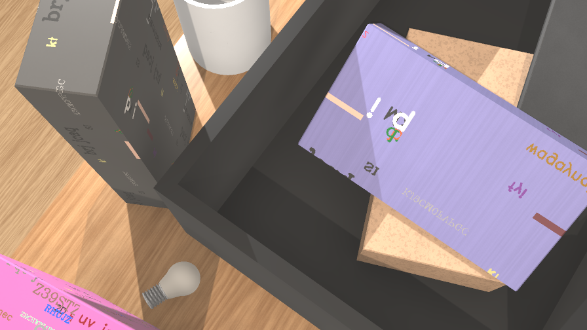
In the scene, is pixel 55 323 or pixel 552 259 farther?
pixel 552 259

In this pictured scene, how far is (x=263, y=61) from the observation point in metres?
0.388

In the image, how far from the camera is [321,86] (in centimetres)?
51.2

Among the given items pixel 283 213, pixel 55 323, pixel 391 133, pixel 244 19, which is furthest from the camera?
pixel 283 213

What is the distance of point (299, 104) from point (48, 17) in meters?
0.239

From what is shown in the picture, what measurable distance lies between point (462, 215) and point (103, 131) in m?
0.231

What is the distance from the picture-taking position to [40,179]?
129.5 cm

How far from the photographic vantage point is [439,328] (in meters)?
0.453

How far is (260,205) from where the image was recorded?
480 mm

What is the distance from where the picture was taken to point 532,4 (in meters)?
0.536

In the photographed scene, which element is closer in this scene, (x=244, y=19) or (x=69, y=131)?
(x=69, y=131)

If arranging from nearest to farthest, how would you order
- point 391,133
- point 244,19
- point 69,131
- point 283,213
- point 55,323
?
point 55,323
point 69,131
point 391,133
point 244,19
point 283,213

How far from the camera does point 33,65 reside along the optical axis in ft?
0.953

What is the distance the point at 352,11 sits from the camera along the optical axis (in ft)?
1.569

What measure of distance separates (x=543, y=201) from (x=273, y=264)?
176mm

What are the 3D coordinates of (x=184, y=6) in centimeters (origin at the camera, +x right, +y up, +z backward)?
(-7.4, 10.8, -43.5)

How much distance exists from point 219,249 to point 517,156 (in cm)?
20.1

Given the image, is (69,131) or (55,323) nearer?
(55,323)

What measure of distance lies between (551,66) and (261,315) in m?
0.267

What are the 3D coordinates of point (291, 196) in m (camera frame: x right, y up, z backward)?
(-0.001, -0.024, -0.483)

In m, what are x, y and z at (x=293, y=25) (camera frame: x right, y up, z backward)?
(0.000, 0.086, -0.396)

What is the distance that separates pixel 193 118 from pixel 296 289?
20.5cm

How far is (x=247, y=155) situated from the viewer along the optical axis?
0.461 meters
